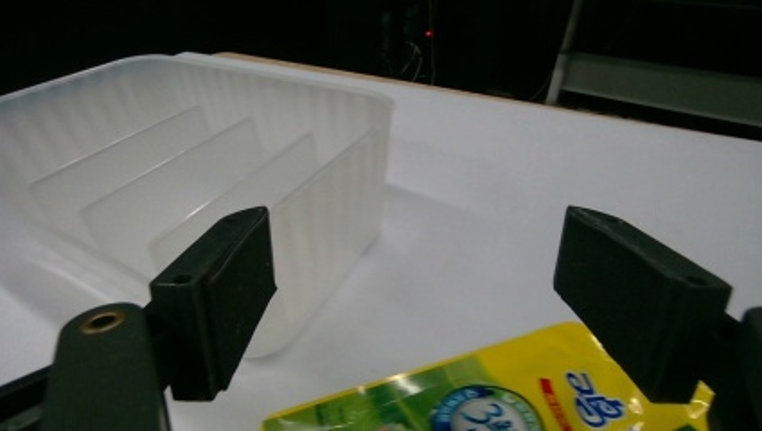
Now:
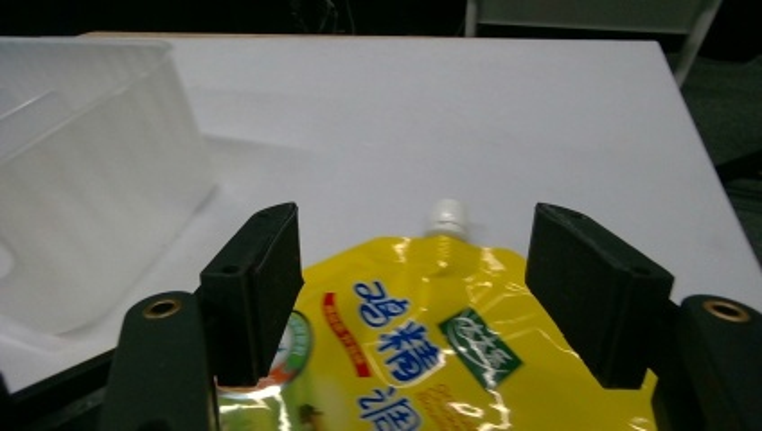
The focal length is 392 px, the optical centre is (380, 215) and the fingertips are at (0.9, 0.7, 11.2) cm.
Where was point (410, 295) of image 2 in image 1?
[621, 396]
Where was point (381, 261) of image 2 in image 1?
[581, 350]
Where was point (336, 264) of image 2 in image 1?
[537, 345]
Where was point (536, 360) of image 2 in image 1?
out of view
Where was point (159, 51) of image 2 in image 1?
[377, 102]
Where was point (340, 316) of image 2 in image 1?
[562, 409]
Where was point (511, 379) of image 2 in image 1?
out of view
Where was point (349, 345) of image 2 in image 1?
out of view
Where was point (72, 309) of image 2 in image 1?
[263, 336]
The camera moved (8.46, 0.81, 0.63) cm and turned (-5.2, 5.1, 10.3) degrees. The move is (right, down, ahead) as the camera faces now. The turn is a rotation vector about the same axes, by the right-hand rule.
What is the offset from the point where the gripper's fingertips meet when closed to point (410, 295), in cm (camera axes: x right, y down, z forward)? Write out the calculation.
Same point in image 1: (621, 396)
Lens distortion: small
With the camera's turn undone = (621, 396) rotated by (5.2, -5.1, -10.3) degrees = (592, 308)
Shift in x = 592 - 410 = 182 px
Pixels from centre = 592 - 380 = 212 px
Depth = (focal length × move right - pixels from centre × move ahead) / shift = (392 × 8.46 - 212 × 0.63) / 182 = (3316.32 - 133.56) / 182 = 3182.76 / 182 = 17.5 cm
Right of the camera = (x - centre x) × depth / focal length = (410 - 380) × 17.5 / 392 = 1.3 cm
Down from the camera = (y - centre y) × depth / focal length = (295 - 215) × 17.5 / 392 = 3.6 cm
From the fingertips = (right, down, depth) - fingertips = (1.3, 3.6, 17.5) - (0.9, 0.7, 11.2) = (0.4, 2.9, 6.3) cm
Between the fingers? no
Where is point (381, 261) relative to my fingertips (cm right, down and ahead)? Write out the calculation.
Same point in image 1: (581, 350)
Lens distortion: small
With the camera's turn undone = (581, 350) rotated by (5.2, -5.1, -10.3) degrees = (551, 274)
Shift in x = 551 - 381 = 170 px
Pixels from centre = 551 - 380 = 171 px
Depth = (focal length × move right - pixels from centre × move ahead) / shift = (392 × 8.46 - 171 × 0.63) / 170 = (3316.32 - 107.73) / 170 = 3208.59 / 170 = 18.9 cm
Right of the camera = (x - centre x) × depth / focal length = (381 - 380) × 18.9 / 392 = 0.0 cm
Down from the camera = (y - centre y) × depth / focal length = (261 - 215) × 18.9 / 392 = 2.2 cm
From the fingertips = (right, down, depth) - fingertips = (0.0, 2.2, 18.9) - (0.9, 0.7, 11.2) = (-0.9, 1.5, 7.7) cm
Between the fingers? no
